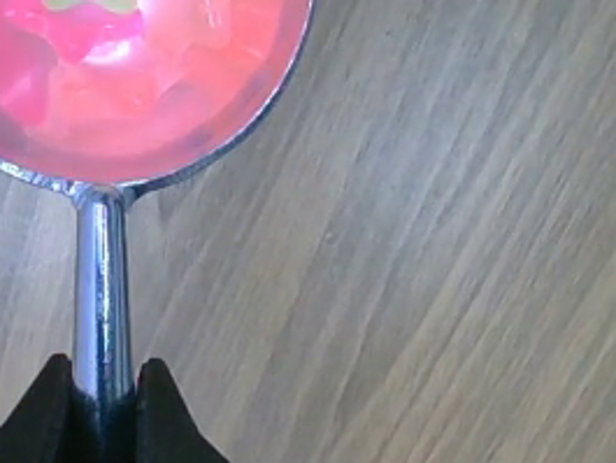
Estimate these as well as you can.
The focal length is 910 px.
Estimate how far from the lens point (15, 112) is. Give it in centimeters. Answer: 11.4
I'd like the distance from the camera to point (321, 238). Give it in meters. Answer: 0.266
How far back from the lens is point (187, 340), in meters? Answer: 0.280
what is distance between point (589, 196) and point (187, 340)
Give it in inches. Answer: 4.8
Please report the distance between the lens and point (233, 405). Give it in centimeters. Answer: 29.1
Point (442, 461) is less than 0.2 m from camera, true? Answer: nope
